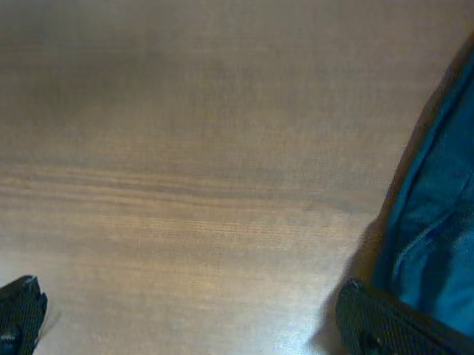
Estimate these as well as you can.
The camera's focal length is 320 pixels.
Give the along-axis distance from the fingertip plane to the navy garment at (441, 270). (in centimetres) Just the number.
14.5
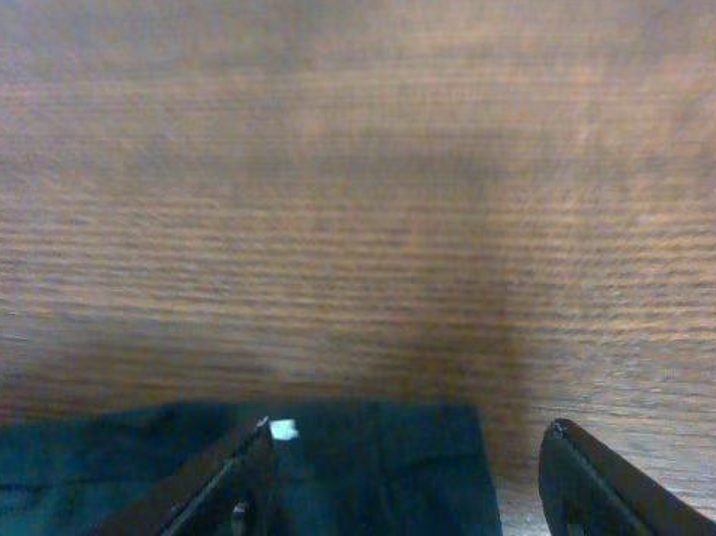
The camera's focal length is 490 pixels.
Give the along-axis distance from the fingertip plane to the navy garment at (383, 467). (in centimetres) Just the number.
1.2
